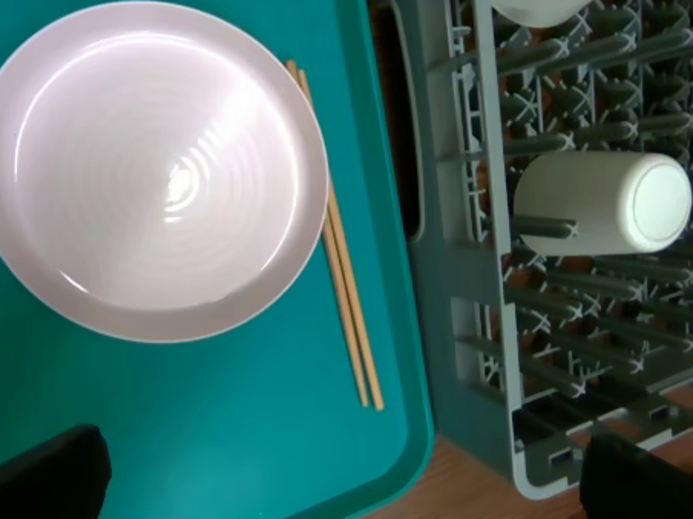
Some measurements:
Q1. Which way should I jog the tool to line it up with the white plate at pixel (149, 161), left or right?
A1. left

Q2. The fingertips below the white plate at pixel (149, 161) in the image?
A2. yes

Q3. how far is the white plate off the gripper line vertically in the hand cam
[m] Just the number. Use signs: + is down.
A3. -0.005

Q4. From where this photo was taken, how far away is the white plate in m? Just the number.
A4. 0.286

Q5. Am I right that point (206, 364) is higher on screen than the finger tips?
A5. yes

